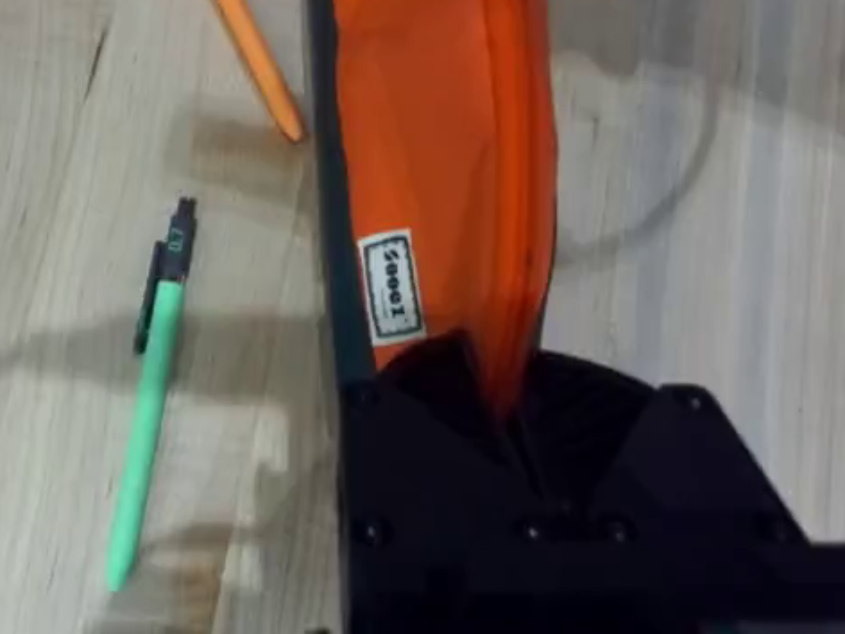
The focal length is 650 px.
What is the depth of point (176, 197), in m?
0.259
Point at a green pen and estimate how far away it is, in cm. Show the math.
Location: (156, 335)
Endpoints: (111, 589), (180, 202)
Span in pixels = √((180 - 111)² + (589 - 202)²) = 393 px
Actual span ≈ 14.5 cm
Depth = focal length · actual span / span in pixels = 650 · 14.5 / 393 = 24.0 cm
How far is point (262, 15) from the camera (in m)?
0.273
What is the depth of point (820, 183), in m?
0.291
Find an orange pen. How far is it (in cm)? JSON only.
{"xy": [271, 70], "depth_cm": 26.2}
